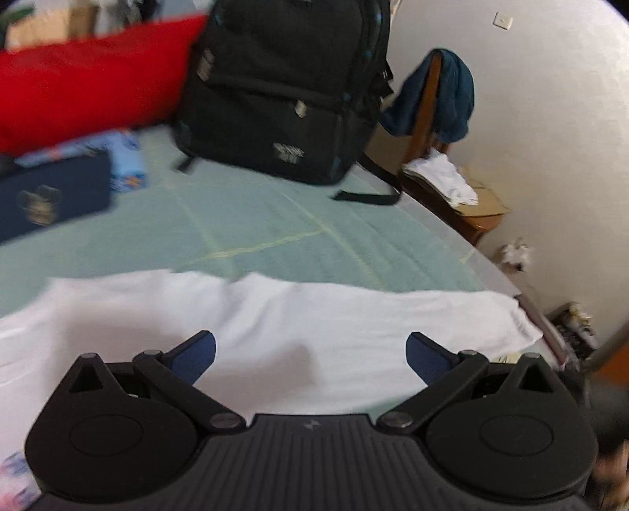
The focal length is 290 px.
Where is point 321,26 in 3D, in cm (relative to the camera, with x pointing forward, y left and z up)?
(33.1, -1.5, 35.5)

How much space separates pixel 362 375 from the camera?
0.750 ft

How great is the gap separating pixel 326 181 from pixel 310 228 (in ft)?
0.421

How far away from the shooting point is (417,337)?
125mm

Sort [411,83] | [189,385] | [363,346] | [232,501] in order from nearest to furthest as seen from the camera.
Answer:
[232,501] → [189,385] → [363,346] → [411,83]

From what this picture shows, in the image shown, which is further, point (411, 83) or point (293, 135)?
point (411, 83)

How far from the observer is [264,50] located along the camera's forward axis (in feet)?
1.148

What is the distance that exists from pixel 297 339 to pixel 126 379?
0.171 m

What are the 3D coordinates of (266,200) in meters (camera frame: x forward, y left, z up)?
(0.396, 0.062, 0.090)

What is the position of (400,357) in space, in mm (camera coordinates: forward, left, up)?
(252, -81, -84)

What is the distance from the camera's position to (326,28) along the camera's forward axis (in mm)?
334

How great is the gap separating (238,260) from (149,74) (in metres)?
0.391

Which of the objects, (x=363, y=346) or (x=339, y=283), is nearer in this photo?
(x=363, y=346)

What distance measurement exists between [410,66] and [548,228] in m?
1.090

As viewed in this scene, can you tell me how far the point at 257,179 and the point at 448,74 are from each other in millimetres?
870

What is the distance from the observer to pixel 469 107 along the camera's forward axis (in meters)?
0.899

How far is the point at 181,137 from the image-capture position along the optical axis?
16.81 inches

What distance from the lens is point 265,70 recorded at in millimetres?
368

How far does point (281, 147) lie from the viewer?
431 mm

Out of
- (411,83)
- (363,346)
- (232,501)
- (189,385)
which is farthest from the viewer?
(411,83)

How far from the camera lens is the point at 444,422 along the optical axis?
5.6 centimetres

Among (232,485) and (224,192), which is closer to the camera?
(232,485)

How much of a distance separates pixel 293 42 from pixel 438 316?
1.403ft
